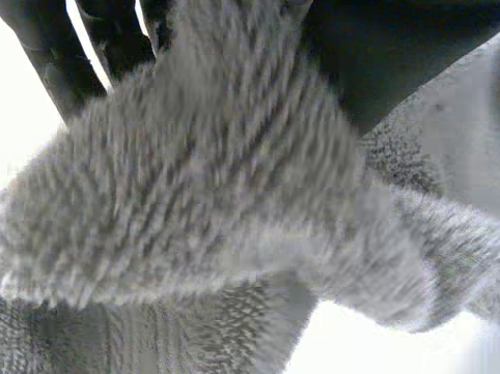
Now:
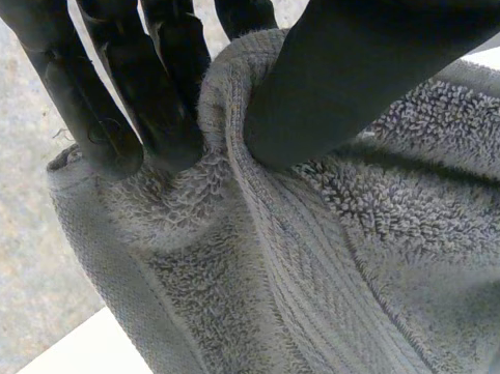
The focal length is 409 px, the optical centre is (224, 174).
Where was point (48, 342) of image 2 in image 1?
out of view
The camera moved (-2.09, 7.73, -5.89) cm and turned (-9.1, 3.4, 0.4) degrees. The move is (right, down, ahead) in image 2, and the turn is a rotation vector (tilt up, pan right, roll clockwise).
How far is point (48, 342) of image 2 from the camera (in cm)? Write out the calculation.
In image 1: out of view, so can't triangulate
Estimated depth ≈ 64.5 cm
